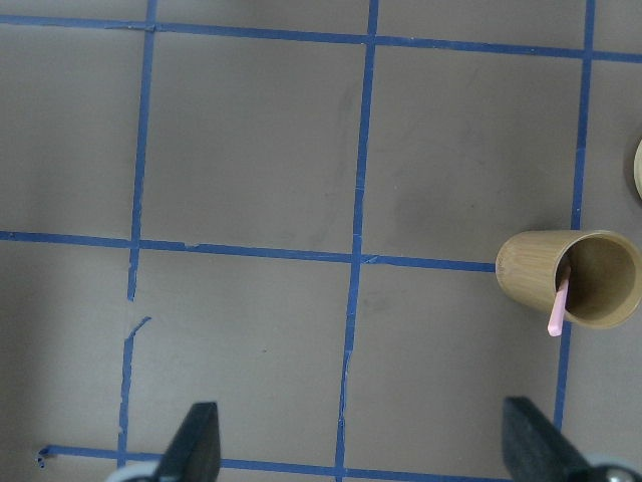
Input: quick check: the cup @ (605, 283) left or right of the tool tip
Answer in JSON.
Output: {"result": "right"}
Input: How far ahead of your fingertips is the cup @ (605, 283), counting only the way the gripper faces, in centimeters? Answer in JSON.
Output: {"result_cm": 27.2}
